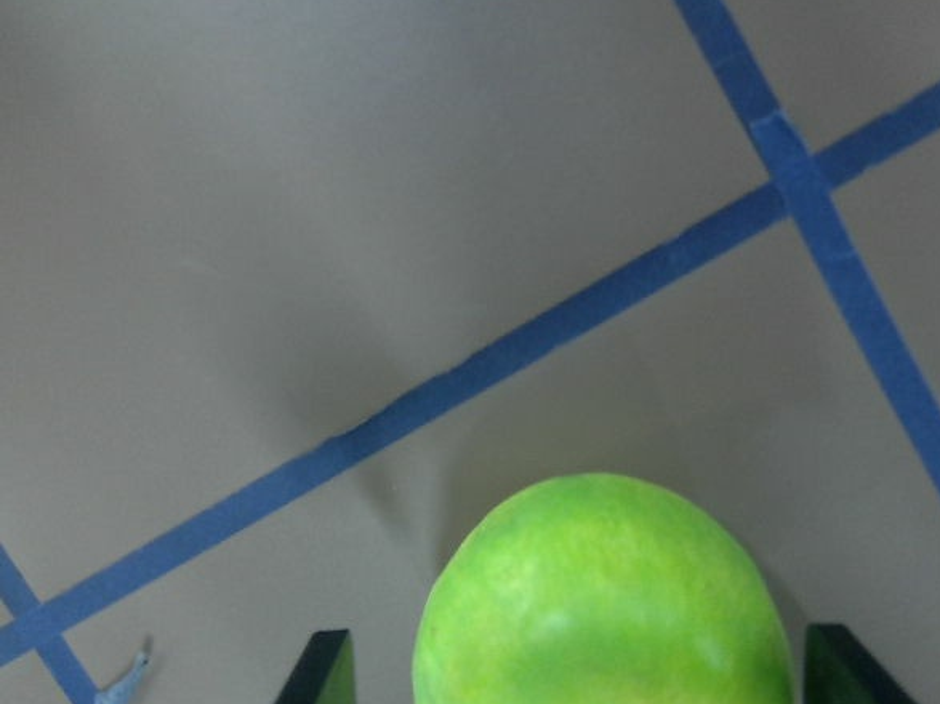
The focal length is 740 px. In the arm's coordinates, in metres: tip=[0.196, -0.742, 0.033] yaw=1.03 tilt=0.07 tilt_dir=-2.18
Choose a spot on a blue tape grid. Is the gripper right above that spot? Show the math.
Blue tape grid: at (37, 626)
Going straight down, the gripper lands at: (574, 643)
Gap right in the picture ≈ -0.153 m
Gap up in the picture ≈ -0.016 m, ignoring height (the point only appears above the landing spot because of the viewpoint)
Picture right, in the arm's axes = (cos(yaw), sin(yaw)) = (cos(1.03), sin(1.03)) = (0.515, 0.857)
Picture up, in the arm's axes = (-sin(yaw), cos(yaw)) = (-0.857, 0.515)
Move = gap right * picture right + gap up * picture up = -0.153 * (0.515, 0.857) + (-0.016) * (-0.857, 0.515) = (-0.065, -0.139) m
Target = tip + move = (0.196, -0.742) + (-0.065, -0.139) = (0.131, -0.881) m
Length of the move = sqrt((-0.065)^2 + (-0.139)^2) = 0.153 m
Lined up (within 0.02 m)? 0.153 >= 0.02, so no
